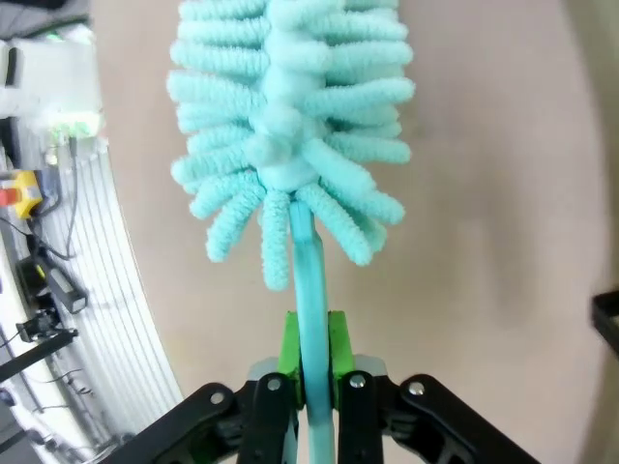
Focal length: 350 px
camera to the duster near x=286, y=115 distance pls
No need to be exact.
About 3 inches
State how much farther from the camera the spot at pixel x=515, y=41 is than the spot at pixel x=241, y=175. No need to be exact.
About 4 inches
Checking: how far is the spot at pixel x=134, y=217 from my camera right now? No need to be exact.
About 13 inches
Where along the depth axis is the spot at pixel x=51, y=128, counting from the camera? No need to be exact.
About 17 inches
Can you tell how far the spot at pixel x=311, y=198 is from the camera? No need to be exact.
About 4 inches
